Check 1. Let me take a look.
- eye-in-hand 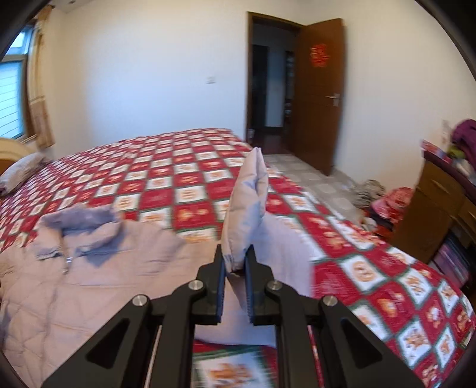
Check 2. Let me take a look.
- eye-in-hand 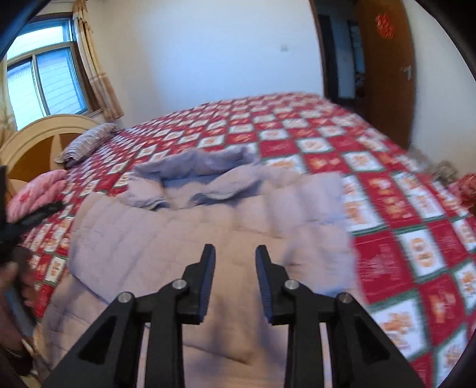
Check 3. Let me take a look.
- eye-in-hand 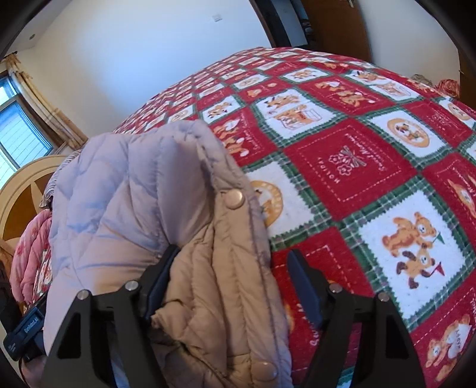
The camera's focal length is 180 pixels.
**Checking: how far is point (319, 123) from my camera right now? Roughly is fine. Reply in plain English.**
It's 18 centimeters away.

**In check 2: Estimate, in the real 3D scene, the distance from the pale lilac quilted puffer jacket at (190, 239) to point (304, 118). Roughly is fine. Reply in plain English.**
Around 63 centimeters, point to point.

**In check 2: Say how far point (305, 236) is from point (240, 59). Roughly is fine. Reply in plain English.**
Roughly 213 centimeters.

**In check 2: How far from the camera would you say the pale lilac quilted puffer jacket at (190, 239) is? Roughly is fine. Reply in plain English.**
Its depth is about 22 centimeters.

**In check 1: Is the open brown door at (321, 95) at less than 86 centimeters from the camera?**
No.

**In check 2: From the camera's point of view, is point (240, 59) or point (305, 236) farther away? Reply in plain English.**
Point (240, 59) is the farther one.

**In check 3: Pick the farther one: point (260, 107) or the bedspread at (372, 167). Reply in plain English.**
I think point (260, 107).

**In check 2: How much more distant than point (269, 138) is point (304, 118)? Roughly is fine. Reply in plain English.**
Point (304, 118) sits 10 centimeters further back.

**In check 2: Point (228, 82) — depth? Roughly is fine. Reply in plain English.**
Around 174 centimeters.

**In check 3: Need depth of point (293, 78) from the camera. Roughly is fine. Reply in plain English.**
Point (293, 78) sits about 29 centimeters away.

